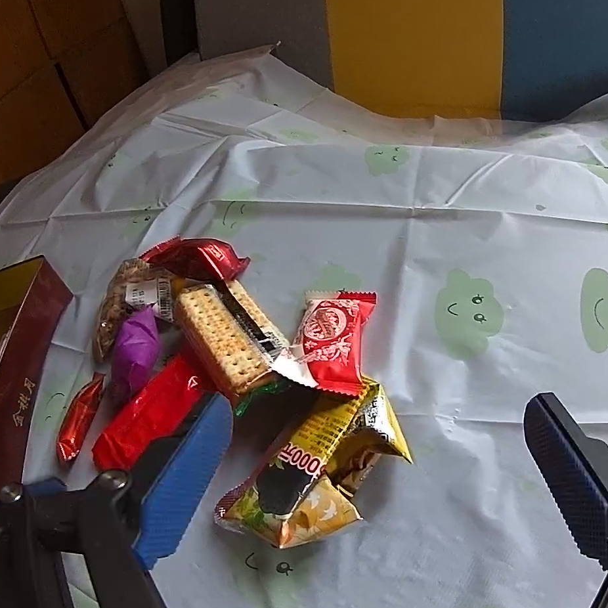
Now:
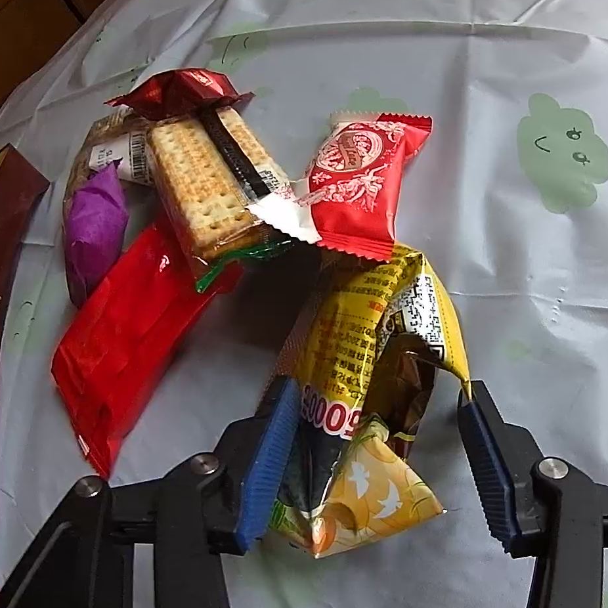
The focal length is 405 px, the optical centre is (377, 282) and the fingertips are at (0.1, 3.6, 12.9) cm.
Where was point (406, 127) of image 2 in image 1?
[359, 303]
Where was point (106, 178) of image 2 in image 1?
[145, 316]
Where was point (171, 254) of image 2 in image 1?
[198, 378]
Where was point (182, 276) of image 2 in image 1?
[207, 394]
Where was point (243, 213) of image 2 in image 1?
[259, 363]
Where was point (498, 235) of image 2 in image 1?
[415, 376]
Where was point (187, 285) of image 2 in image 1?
[210, 400]
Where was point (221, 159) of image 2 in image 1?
[236, 323]
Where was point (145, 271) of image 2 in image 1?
[176, 387]
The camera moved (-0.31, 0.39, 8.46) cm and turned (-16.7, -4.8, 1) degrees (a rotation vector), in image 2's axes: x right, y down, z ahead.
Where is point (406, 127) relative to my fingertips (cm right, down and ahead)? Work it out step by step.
Same point in image 1: (359, 303)
Lens distortion: too large to triangulate
Depth by eye: about 15.9 cm
Right of the camera: about 1.2 cm
Down from the camera: about -6.4 cm
From the fingertips = (right, down, depth) - fingertips = (1.2, -6.4, 15.9) - (0.1, 3.6, 12.9) = (1.1, -10.0, 3.0) cm
Between the fingers? no
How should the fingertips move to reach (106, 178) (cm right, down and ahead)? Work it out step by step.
Same point in image 1: (145, 316)
Lens distortion: too large to triangulate
Depth by eye: about 15.2 cm
Right of the camera: about -12.5 cm
Down from the camera: about -4.8 cm
From the fingertips = (right, down, depth) - fingertips = (-12.5, -4.8, 15.2) - (0.1, 3.6, 12.9) = (-12.6, -8.4, 2.3) cm
Between the fingers? no
